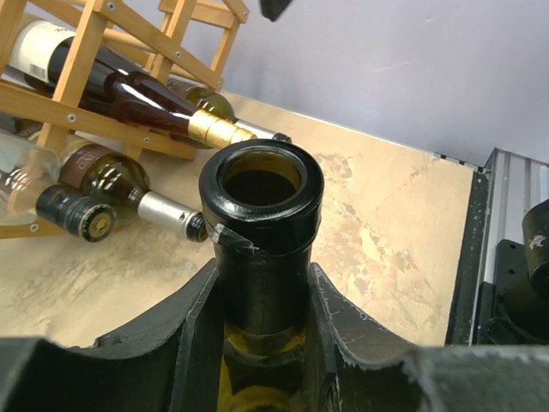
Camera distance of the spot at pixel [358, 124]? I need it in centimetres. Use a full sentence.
Relative to the camera, the spot at pixel [358, 124] sits at a depth of 66.0 cm.
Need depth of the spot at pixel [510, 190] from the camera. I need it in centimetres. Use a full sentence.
Seen from the camera, the spot at pixel [510, 190] lies at a depth of 51.7 cm.
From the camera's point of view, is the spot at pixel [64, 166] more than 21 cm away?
Yes.
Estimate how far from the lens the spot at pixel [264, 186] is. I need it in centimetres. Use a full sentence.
In this image, the depth of the spot at pixel [264, 186] is roughly 10.2 cm.
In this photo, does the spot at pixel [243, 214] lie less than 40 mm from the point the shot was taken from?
No.
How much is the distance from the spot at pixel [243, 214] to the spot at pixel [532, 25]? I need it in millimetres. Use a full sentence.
The direct distance between the spot at pixel [243, 214] and the spot at pixel [532, 25] works out to 551 mm.
